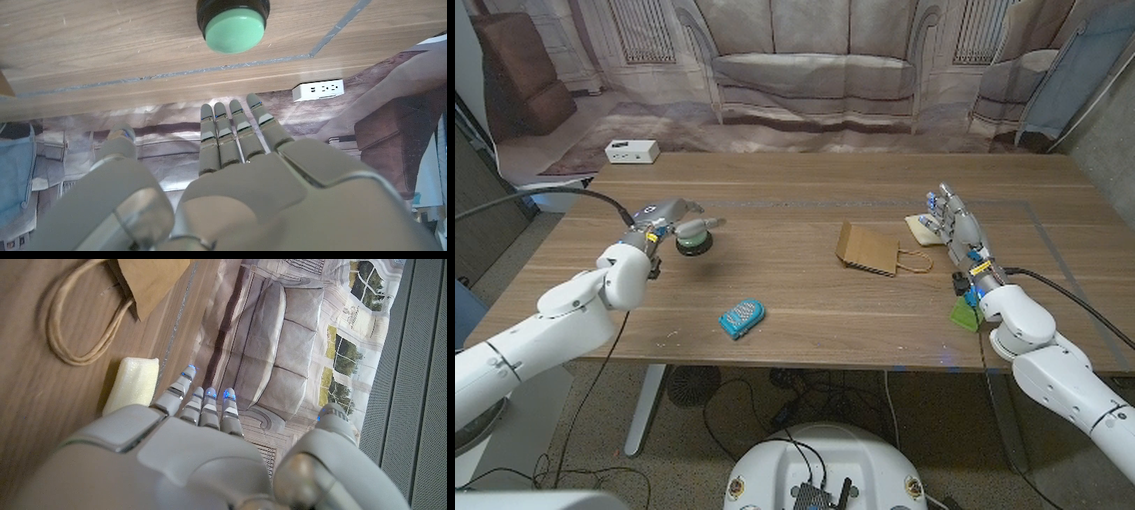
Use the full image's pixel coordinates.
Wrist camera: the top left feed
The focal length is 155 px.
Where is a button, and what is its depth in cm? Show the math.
Location: (234, 28)
Edge pixels: (198, 26), (265, 26)
Size in the image = 265 - 198 = 67 px
Actual size: about 7.4 cm
Depth = focal length * actual size / size in the image = 155 * 7.4 / 67 = 17.1 cm
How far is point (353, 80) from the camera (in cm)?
55.6
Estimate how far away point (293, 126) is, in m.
0.588
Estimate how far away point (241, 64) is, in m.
0.331
